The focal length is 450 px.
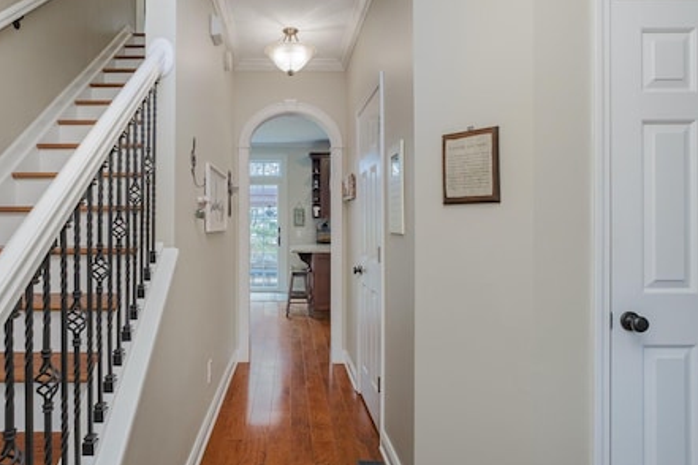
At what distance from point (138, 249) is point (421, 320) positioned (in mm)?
1186

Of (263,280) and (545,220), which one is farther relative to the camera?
(263,280)

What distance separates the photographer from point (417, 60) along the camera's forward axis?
1942mm

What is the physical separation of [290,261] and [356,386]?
535 cm

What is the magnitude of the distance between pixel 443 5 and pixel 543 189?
0.85 meters

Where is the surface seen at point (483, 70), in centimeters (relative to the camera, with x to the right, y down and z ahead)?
(50, -62, 178)

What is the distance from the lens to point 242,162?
3.96 metres

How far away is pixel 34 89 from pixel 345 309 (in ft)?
9.63

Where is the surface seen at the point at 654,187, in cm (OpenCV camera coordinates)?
(106, -16, 173)

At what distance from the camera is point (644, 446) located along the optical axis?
1.74 metres

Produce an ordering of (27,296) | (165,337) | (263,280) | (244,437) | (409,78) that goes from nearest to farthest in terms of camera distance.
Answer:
(27,296) < (165,337) < (409,78) < (244,437) < (263,280)

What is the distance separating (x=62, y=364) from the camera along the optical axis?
3.27ft

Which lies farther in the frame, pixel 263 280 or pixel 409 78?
pixel 263 280

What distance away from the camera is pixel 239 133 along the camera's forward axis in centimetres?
398

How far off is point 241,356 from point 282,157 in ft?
17.9

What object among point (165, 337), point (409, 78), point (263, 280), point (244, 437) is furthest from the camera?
point (263, 280)

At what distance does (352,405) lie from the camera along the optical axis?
3185 mm

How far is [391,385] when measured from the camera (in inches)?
93.3

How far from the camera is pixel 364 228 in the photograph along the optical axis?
3251mm

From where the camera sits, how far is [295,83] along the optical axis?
4.09m

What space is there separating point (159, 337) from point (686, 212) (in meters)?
1.94

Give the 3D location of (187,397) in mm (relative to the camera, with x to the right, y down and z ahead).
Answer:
(-785, 799, 2067)

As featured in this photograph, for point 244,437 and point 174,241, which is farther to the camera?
point 244,437
